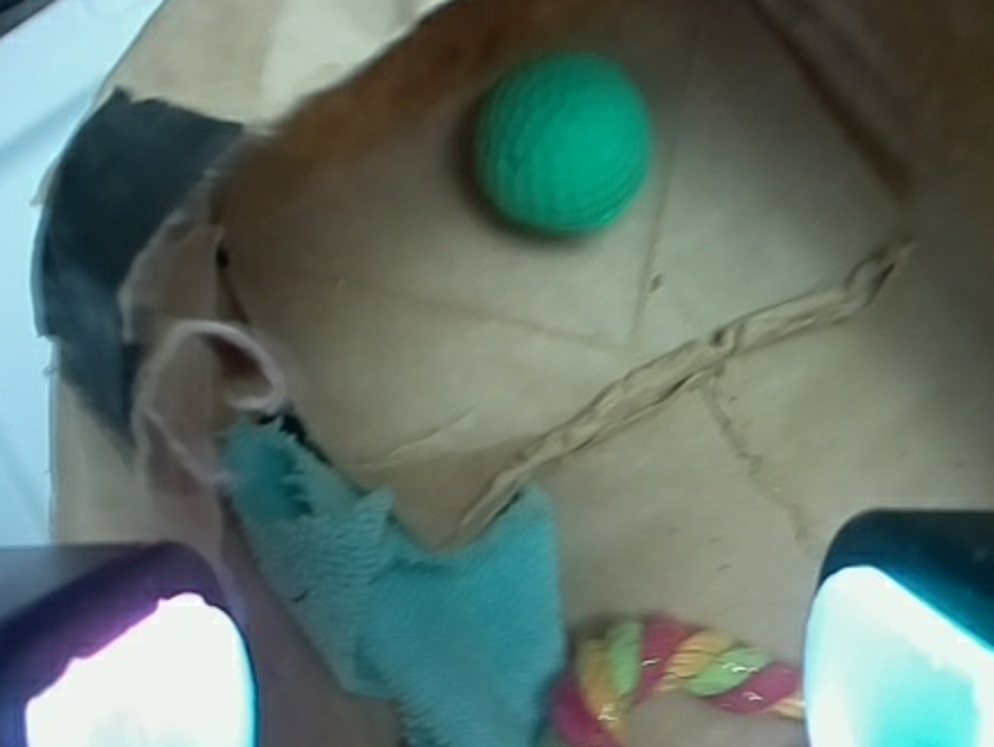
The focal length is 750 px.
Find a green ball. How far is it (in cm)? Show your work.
Position in the image: (563, 121)
Endpoints: (562, 55), (562, 234)
Size in pixels = 234 - 55 = 179 px
True size ≈ 4.0 cm
Depth = focal length × true size / size in pixels = 750 × 4.0 / 179 = 16.8 cm
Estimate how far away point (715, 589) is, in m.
0.19
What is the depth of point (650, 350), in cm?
19.5
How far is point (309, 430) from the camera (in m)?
0.18
